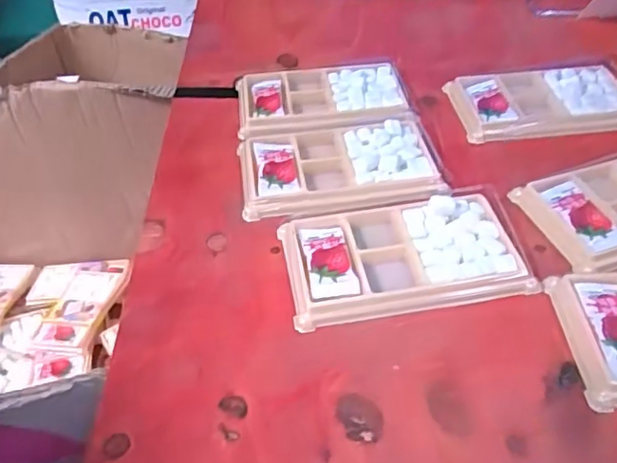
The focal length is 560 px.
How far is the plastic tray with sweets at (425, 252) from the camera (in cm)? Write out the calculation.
Opposite edges: (287, 276), (515, 237)
Actual size ≈ 13.7 cm
Apparent size = √((515 − 287)² + (276 − 237)²) = 231 px
Distance from the camera = focal length × actual size / apparent size = 560 × 13.7 / 231 = 33.2 cm
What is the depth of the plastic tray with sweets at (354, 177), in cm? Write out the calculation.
Opposite edges: (242, 181), (435, 155)
Actual size ≈ 13.7 cm
Apparent size = √((435 − 242)² + (181 − 155)²) = 195 px
Distance from the camera = focal length × actual size / apparent size = 560 × 13.7 / 195 = 39.3 cm
